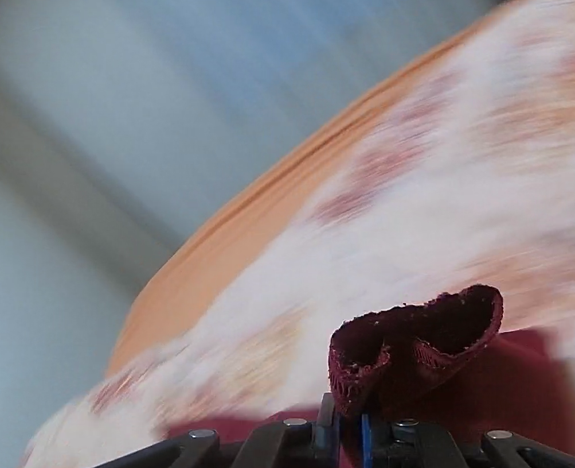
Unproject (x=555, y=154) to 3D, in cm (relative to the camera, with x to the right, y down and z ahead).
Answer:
(21.4, -7.3, 29.8)

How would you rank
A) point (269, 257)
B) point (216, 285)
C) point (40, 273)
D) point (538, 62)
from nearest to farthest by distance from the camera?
1. point (538, 62)
2. point (269, 257)
3. point (216, 285)
4. point (40, 273)

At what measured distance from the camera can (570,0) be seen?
324 millimetres

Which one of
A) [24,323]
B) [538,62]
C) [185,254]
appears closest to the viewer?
[538,62]

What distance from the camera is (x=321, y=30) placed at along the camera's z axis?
2.063 meters

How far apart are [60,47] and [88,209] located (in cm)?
102.3

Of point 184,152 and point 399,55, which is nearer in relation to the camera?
point 399,55

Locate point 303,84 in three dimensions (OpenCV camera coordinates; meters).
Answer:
(0.066, -0.803, 2.203)

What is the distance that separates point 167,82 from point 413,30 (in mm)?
1333

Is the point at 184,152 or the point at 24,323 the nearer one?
the point at 24,323

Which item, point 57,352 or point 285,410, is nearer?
point 285,410

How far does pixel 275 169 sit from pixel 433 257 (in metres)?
0.958

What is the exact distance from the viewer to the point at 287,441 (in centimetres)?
8.7

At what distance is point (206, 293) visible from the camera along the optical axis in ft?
3.266

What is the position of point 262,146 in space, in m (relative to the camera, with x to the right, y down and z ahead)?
(-0.144, -0.489, 2.375)

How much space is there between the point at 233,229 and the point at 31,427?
1445 mm

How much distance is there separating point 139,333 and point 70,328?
49.49 inches

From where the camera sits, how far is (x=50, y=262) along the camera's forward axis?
7.745ft

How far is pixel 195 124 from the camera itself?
2324 mm

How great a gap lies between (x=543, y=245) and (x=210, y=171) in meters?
2.293

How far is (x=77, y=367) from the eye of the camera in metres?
2.052

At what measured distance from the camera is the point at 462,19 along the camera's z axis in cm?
197.6

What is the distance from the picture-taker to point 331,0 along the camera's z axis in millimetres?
1982
